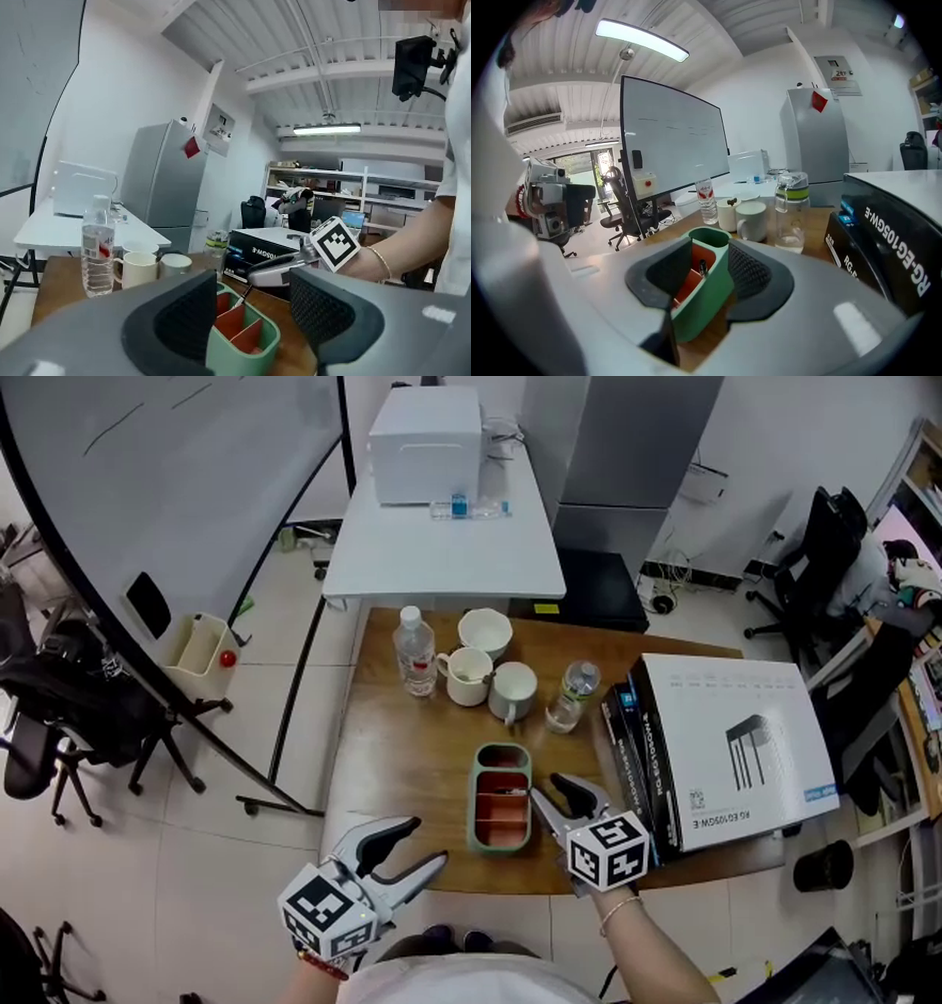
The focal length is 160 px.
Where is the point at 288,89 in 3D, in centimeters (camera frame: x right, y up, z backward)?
(88.3, 169.7, -243.9)

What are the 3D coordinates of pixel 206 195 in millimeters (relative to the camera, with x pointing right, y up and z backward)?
(-388, -99, -2155)

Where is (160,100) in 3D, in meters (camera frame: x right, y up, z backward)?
(-0.871, 1.010, -1.676)

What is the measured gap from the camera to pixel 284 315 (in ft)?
1.124

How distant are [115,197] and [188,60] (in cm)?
195.3

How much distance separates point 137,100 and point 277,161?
317.8 centimetres

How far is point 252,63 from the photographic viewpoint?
2137 mm

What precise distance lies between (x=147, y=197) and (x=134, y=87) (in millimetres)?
1230

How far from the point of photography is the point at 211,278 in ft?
0.274

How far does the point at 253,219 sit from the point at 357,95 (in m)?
2.667

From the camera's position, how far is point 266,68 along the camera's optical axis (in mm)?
2180

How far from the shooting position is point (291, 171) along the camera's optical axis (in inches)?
129.93

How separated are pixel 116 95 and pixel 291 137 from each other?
3.502m

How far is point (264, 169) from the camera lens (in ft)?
11.189

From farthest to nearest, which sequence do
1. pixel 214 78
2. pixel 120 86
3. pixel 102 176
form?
pixel 214 78
pixel 120 86
pixel 102 176

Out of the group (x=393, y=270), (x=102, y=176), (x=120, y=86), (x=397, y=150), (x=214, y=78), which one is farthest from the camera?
(x=397, y=150)

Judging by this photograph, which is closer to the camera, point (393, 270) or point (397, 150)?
point (393, 270)

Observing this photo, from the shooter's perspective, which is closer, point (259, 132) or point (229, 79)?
point (229, 79)

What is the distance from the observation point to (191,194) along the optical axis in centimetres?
145.9

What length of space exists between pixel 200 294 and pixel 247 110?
2978 mm

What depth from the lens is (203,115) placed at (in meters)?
1.966

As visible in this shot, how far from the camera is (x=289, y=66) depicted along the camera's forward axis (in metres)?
2.012

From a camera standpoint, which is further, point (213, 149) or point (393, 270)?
point (213, 149)
